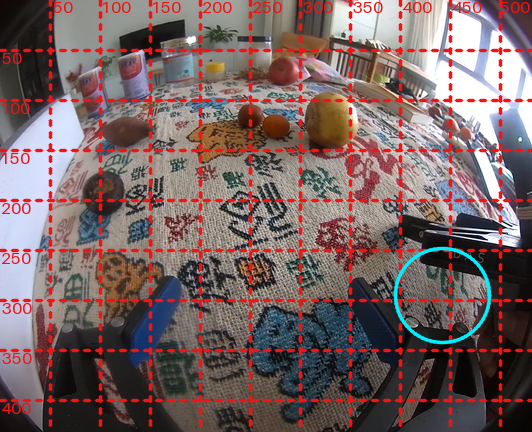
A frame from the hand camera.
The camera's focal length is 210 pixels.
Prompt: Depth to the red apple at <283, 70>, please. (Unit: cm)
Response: 34.7

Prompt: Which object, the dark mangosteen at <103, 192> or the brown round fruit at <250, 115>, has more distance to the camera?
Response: brown round fruit

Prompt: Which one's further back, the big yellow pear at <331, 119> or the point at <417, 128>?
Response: point at <417, 128>

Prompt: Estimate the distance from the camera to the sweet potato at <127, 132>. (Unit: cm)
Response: 19.5

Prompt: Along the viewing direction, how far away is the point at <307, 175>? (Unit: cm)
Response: 18.4

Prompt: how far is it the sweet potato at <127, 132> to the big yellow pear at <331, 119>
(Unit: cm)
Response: 23.6

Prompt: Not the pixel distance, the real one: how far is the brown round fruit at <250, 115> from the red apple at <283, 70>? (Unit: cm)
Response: 23.4

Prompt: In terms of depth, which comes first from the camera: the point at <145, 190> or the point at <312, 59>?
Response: point at <145, 190>

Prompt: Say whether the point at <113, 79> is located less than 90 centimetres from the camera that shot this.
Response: No

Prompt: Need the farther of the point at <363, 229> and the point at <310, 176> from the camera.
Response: point at <310, 176>

